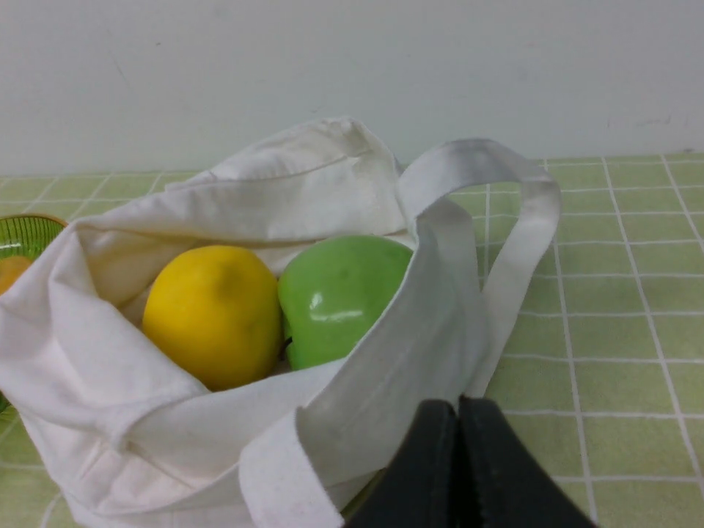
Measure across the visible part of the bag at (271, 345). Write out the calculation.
Actual size ≈ 26.6 cm
Opposite edges: (35, 446), (554, 226)
Apparent size = √((554 - 35)² + (446 - 226)²) = 564 px
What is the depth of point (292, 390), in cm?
24.7
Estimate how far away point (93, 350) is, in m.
0.265
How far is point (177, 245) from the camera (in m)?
0.349
